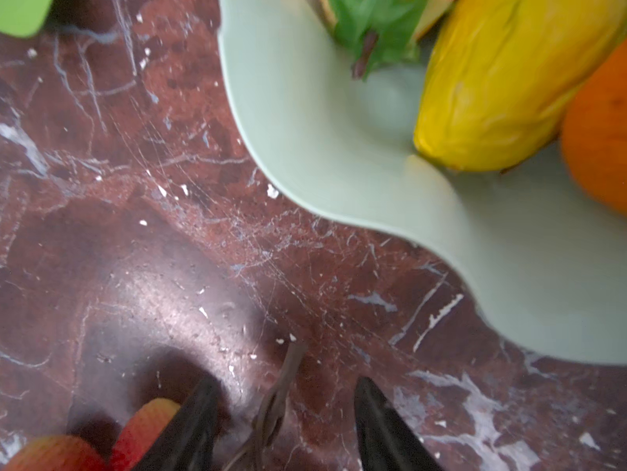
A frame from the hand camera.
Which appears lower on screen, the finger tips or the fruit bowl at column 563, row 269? The finger tips
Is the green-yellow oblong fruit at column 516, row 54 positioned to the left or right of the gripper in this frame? Right
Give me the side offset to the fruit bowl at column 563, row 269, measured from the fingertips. 7.7 centimetres right
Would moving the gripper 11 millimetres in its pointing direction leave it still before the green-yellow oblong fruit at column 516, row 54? Yes
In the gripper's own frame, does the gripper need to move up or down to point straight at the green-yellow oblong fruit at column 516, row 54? Up
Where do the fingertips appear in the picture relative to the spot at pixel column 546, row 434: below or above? Above
